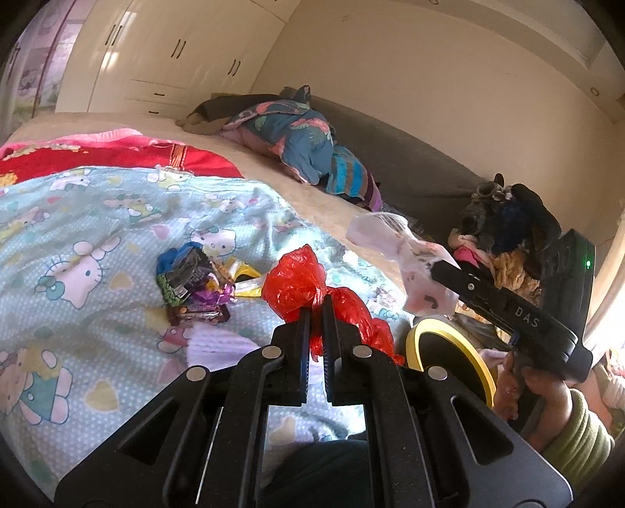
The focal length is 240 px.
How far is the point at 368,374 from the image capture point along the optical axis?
67 mm

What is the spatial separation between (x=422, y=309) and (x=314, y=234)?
411 mm

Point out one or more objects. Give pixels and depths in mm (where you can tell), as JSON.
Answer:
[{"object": "crumpled red plastic bag", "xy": [293, 279], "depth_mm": 132}, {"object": "cartoon-print blanket", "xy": [78, 242]}]

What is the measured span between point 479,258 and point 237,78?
3.131 metres

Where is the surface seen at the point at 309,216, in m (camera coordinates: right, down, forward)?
(-0.009, -0.110, 0.818)

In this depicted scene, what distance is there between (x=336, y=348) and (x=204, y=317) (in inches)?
8.70

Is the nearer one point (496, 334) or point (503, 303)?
point (503, 303)

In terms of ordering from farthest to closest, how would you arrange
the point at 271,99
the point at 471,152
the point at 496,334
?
the point at 471,152, the point at 271,99, the point at 496,334

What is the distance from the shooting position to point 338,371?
7.2 centimetres

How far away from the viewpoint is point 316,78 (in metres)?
2.127

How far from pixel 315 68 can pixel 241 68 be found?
96.6 centimetres

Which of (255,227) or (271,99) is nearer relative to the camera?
(255,227)

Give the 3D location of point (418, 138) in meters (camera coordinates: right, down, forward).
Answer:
(0.882, -0.916, 1.720)

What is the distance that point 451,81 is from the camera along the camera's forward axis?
1.451 metres

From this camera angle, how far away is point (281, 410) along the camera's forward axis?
0.188 m

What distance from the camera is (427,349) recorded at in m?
0.439

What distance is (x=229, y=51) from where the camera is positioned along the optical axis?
1997 mm

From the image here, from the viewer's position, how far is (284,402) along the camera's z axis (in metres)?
0.064
